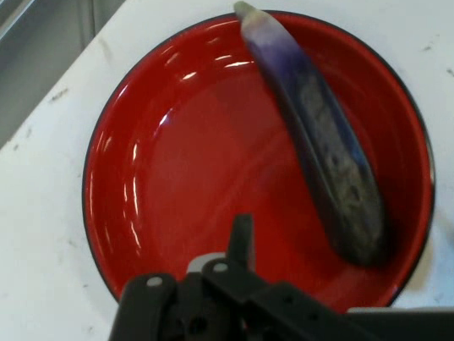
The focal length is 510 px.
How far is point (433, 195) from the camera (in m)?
0.325
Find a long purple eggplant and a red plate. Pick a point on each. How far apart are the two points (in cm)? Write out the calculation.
Long purple eggplant: at (325, 146), depth ≈ 33.2 cm
Red plate: at (185, 172), depth ≈ 39.0 cm
Gap in the image plane ≈ 10.3 cm
Depth gap = 39.0 − 33.2 = 5.8 cm
Total distance = √(gap in the image plane² + depth gap²) = √(10.3² + 5.8²) = 11.8 cm
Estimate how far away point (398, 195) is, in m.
0.347
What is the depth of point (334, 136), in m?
0.333
